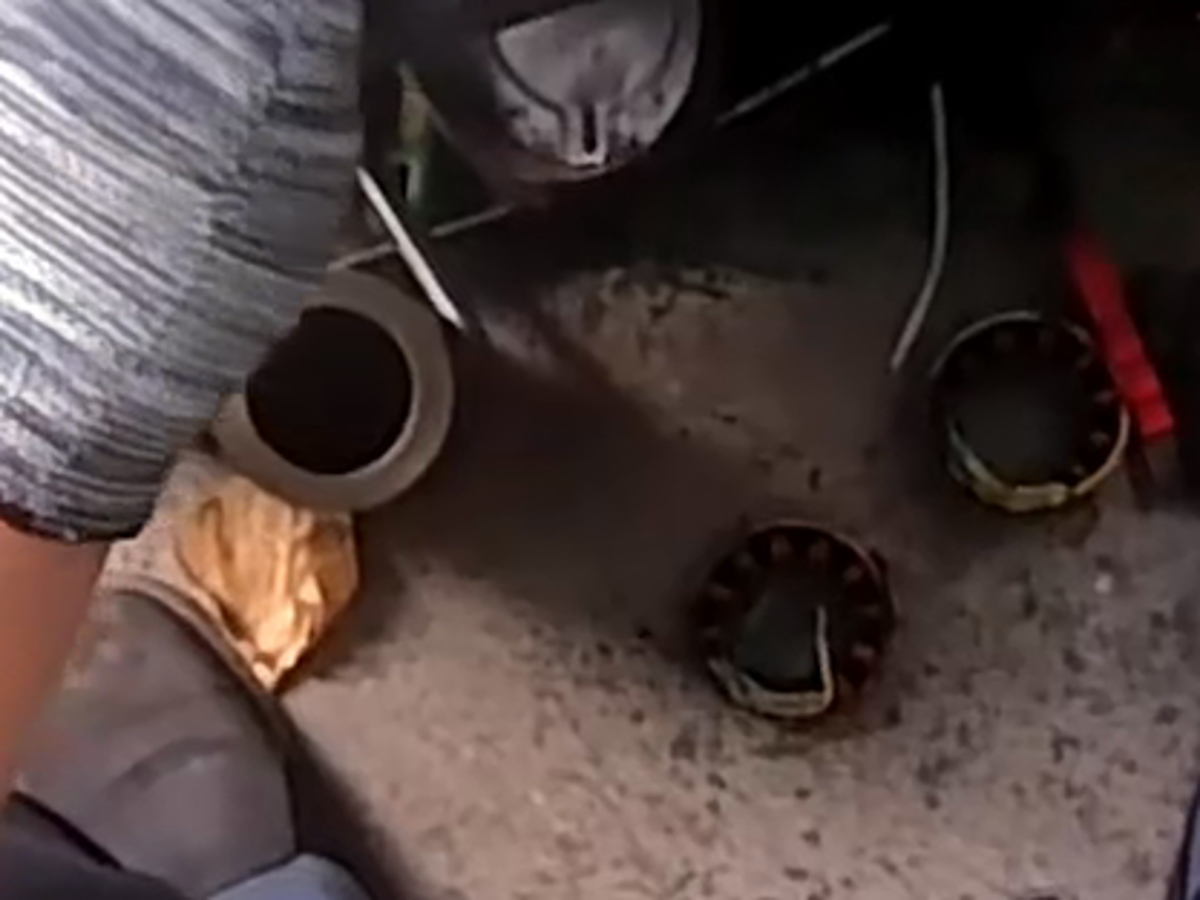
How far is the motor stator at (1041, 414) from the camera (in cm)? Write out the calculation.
Opposite edges: (1029, 310), (1029, 517)
True span: about 9.0 cm
Apparent span = 517 - 310 = 207 px
Focal length: about 1880 px
Distance = focal length * true span / apparent span = 1880 * 9.0 / 207 = 81.7 cm
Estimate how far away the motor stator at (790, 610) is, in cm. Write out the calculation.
Opposite edges: (683, 622), (895, 622)
True span: about 9.3 cm
Apparent span = 895 - 683 = 212 px
Distance = focal length * true span / apparent span = 1880 * 9.3 / 212 = 82.5 cm
